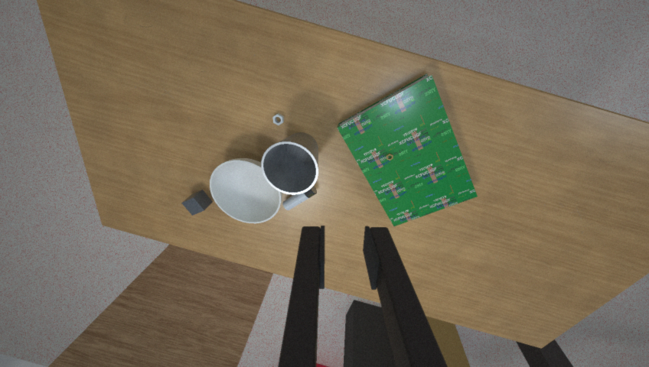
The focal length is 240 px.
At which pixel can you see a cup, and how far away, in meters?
(291,164), 0.417 meters

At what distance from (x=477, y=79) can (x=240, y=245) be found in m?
0.551

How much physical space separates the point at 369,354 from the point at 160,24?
1.796m

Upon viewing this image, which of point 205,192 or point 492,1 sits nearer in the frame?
point 205,192

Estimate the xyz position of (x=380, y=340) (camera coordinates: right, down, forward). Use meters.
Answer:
(0.372, 1.040, 1.562)

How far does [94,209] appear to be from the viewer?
5.448 ft

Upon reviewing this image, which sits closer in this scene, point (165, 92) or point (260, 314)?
point (165, 92)

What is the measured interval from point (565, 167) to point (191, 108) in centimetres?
62.4

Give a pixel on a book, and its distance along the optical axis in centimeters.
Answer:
[415, 150], 36.8 centimeters

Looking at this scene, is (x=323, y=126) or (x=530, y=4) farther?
(x=530, y=4)

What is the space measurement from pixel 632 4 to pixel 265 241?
1.465 meters

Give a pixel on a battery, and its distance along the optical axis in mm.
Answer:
[298, 198], 445 mm

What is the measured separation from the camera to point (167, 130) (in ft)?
1.424

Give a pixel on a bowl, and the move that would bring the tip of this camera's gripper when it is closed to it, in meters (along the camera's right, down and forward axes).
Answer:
(244,191), offset (-0.170, -0.012, 0.352)

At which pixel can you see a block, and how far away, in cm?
[197,202], 46.5 cm

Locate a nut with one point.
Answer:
[276, 121]

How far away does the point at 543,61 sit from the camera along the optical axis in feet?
3.078

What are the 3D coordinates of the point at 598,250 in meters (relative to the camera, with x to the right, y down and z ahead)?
(0.512, 0.125, 0.442)

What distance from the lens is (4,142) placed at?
4.833 feet

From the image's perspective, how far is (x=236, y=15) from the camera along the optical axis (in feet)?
1.096

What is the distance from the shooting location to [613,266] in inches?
17.91

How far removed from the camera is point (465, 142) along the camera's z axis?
1.241 feet

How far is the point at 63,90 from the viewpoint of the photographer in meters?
0.422
